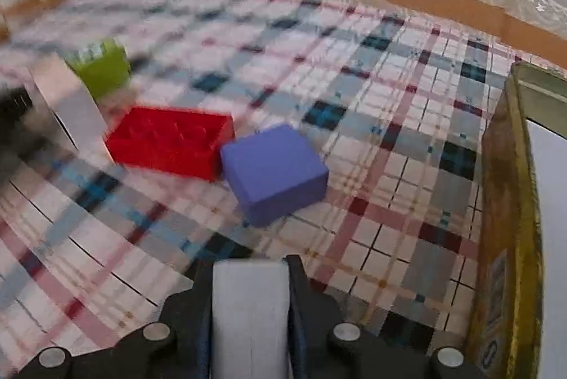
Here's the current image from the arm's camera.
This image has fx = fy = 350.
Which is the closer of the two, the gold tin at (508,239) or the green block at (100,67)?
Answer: gold tin
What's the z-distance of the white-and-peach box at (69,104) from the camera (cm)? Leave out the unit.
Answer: 18.3
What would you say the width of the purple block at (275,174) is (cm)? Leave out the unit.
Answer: 4.2
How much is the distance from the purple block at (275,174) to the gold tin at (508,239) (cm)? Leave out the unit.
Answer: 10.0
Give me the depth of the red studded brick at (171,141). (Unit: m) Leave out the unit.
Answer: 0.173
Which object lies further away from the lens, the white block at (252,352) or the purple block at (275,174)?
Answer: purple block
